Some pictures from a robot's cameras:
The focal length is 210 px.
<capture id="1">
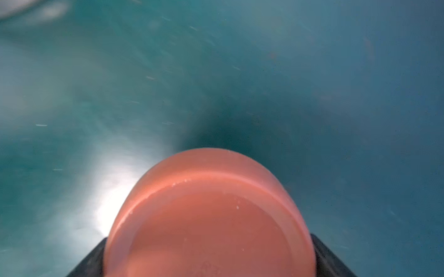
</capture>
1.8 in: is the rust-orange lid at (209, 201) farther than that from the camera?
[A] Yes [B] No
A

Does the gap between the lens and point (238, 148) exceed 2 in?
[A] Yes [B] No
A

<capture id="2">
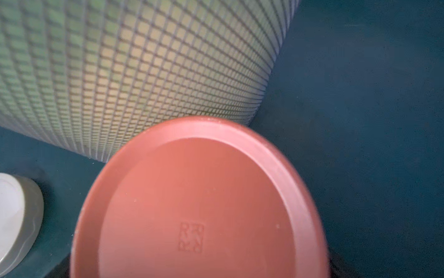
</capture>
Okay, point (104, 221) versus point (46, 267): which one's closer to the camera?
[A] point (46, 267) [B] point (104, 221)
B

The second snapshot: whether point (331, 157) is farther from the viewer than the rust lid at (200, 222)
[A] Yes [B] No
A

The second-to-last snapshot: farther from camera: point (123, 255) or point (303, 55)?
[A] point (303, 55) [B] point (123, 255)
A

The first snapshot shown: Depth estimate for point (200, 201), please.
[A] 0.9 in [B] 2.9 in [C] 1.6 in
B

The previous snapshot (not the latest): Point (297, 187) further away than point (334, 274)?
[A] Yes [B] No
A

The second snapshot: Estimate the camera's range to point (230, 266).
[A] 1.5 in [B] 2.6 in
B

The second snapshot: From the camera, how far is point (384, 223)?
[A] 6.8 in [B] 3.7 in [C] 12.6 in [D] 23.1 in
A

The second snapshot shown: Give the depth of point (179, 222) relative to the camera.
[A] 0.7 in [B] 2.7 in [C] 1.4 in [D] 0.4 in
B

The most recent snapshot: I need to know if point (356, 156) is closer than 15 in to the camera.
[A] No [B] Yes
B

